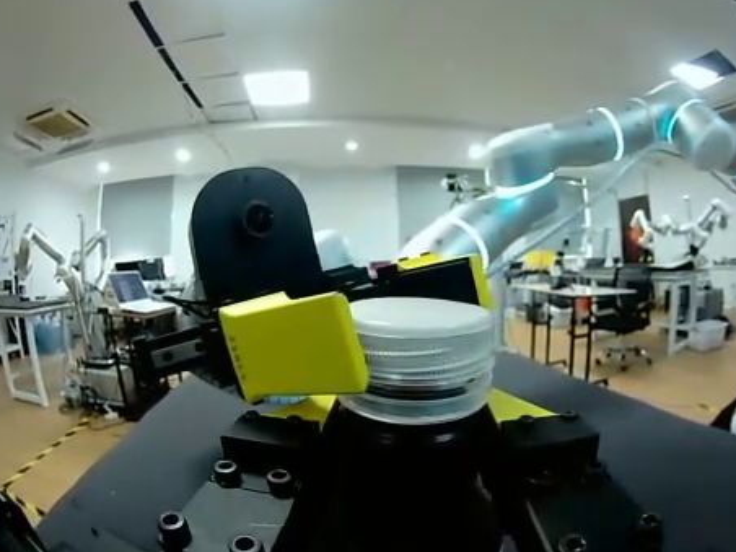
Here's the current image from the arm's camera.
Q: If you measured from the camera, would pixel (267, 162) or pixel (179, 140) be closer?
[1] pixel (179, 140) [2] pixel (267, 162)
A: 1
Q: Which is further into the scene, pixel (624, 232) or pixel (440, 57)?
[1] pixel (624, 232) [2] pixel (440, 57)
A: 1
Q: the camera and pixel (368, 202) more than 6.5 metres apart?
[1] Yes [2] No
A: 2
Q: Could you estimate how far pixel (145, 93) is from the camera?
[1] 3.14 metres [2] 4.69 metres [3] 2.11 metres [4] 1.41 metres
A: 3
